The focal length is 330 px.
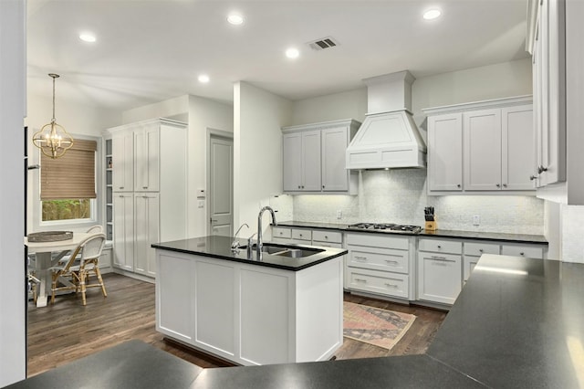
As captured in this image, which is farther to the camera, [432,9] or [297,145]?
[297,145]

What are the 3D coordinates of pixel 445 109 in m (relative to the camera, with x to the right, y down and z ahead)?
(1.93, -1.07, 4.09)

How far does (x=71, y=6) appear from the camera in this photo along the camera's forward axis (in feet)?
9.25

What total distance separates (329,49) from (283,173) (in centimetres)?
234

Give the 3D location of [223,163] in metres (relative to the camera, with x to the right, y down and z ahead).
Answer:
(-1.28, -0.57, 6.06)

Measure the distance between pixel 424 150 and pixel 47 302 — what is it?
542 cm

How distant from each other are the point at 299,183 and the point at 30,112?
173 inches

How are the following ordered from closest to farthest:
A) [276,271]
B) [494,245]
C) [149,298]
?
1. [276,271]
2. [494,245]
3. [149,298]

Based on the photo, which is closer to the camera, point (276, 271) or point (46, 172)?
point (276, 271)

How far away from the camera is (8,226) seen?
29.3 inches

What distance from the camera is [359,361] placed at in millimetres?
851

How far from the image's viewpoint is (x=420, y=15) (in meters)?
2.95

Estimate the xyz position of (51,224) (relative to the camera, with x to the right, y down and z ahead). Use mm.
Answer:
(-4129, 509, 5586)

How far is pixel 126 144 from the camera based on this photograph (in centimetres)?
566

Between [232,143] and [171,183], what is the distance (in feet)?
4.85

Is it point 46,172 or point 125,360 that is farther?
point 46,172

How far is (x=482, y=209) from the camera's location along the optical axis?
13.7 feet

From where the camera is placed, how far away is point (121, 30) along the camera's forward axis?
322cm

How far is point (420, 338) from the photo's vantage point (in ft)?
10.5

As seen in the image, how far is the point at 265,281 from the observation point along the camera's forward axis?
2.47 meters

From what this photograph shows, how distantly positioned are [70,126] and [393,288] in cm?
594

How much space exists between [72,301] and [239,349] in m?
3.10

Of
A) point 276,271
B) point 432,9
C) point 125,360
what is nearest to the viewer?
point 125,360
